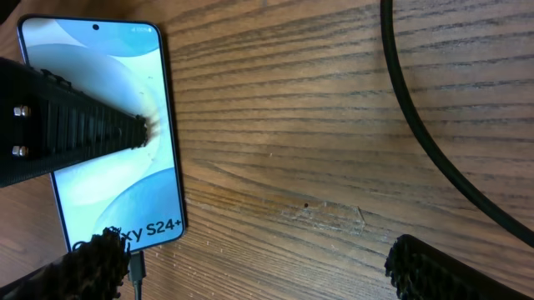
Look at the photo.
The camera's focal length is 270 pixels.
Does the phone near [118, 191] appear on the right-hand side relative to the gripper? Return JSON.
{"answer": false}
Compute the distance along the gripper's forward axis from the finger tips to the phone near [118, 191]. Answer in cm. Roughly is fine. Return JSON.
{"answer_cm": 8}
